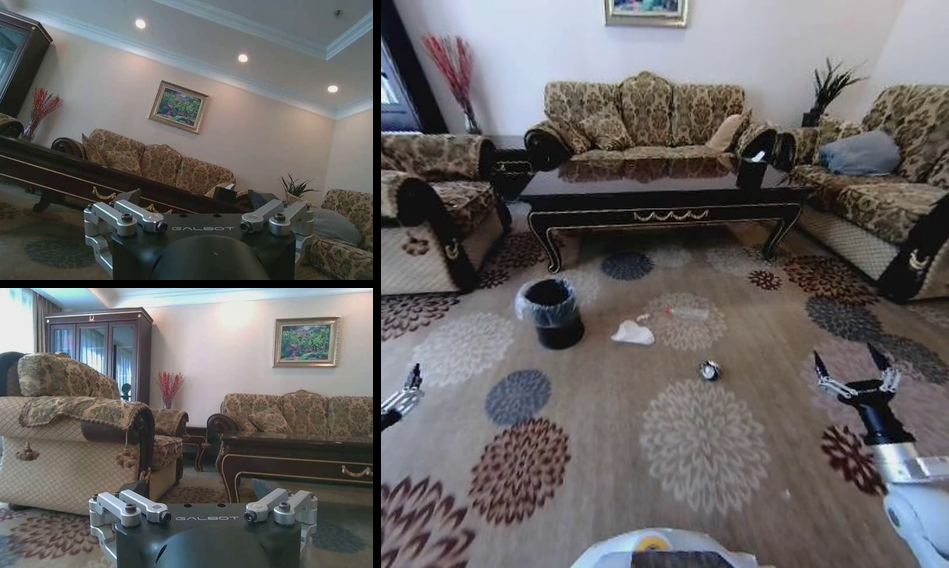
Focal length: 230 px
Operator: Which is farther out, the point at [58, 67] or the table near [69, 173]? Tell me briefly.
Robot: the point at [58, 67]
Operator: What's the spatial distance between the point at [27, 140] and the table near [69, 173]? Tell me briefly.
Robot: The distance is about 7.0 feet.
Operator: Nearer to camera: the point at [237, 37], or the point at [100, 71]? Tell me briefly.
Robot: The point at [237, 37] is nearer.
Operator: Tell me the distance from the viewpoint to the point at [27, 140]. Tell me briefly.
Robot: About 9.3 feet.
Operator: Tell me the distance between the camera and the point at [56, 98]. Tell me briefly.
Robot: That's 10.5 feet.
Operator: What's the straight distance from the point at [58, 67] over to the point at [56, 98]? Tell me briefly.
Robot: Around 1.7 feet, point to point.
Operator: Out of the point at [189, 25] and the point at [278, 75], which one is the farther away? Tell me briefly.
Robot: Farther: the point at [278, 75]
